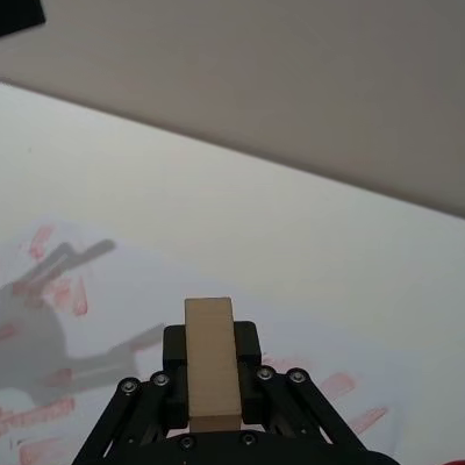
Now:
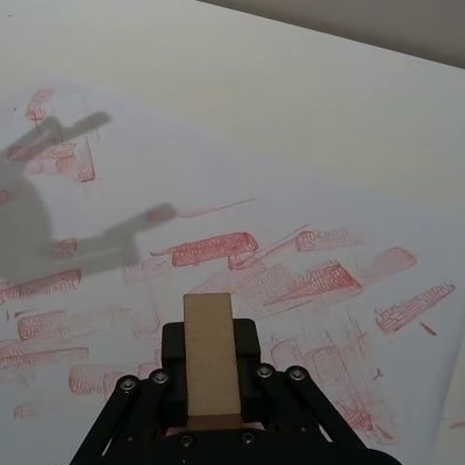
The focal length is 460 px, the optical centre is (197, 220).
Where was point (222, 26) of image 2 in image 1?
[196, 169]
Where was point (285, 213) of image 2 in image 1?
hidden
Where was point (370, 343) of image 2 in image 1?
hidden
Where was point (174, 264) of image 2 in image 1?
hidden
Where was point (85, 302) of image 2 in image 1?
[78, 430]
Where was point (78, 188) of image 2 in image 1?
[73, 322]
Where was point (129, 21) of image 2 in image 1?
[118, 165]
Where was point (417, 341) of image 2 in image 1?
hidden
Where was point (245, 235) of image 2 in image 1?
hidden
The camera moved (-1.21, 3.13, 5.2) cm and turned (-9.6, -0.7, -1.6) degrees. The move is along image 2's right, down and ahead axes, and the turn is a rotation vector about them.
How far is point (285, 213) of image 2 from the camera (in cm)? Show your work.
Same point in image 1: hidden, so can't triangulate
Depth ≈ 23.2 cm
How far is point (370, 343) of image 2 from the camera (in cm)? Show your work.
Same point in image 1: hidden, so can't triangulate
Depth ≈ 18.8 cm
